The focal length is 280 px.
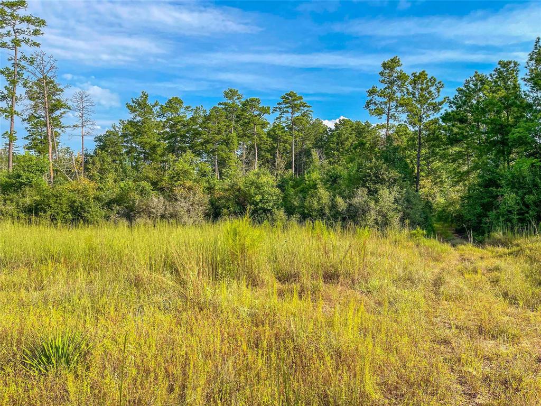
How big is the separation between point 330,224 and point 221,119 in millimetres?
26237

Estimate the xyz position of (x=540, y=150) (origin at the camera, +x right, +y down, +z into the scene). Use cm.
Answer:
(1165, -225, 1226)

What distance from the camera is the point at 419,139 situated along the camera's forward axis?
17.8 metres

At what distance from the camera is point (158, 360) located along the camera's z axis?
238 cm

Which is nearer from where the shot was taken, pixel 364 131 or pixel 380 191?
pixel 380 191

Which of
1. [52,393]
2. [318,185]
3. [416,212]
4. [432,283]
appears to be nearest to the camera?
[52,393]

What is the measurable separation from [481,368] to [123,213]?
17880mm

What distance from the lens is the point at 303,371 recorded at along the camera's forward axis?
2.37m

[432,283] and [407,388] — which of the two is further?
[432,283]

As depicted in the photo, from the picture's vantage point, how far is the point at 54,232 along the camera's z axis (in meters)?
6.64

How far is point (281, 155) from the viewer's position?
4406 cm

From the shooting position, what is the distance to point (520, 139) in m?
12.6

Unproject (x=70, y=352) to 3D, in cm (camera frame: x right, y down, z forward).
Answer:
(-167, 124, 236)

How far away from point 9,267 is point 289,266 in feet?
16.0

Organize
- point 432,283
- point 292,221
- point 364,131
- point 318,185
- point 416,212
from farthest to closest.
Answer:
point 364,131 > point 318,185 > point 416,212 > point 292,221 > point 432,283

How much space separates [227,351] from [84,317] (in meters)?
1.68

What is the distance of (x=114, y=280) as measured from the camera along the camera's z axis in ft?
13.7

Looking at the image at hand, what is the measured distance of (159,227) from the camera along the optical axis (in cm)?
695

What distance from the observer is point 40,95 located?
77.8 ft

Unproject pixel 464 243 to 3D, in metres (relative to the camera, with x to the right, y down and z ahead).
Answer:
(6.76, 1.43, 9.89)

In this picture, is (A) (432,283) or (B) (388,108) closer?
(A) (432,283)

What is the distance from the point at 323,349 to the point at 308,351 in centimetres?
14

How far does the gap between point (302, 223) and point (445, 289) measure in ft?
26.1
